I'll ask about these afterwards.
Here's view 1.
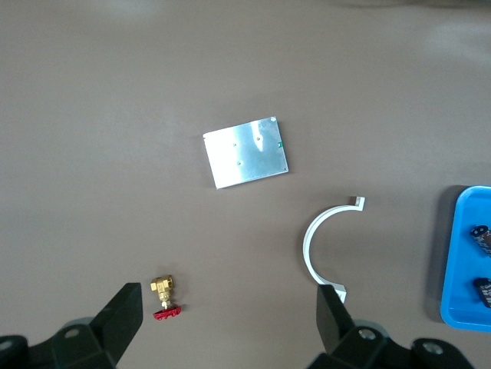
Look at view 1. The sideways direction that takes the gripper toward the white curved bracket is right.
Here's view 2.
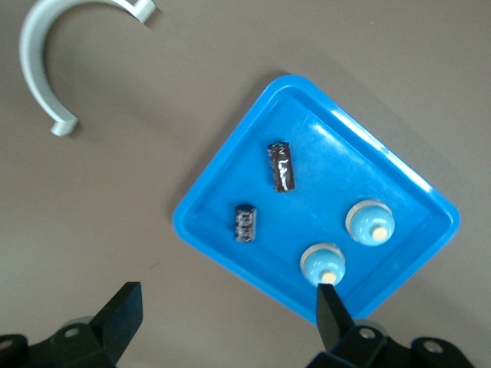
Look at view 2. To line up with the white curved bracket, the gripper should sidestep left.
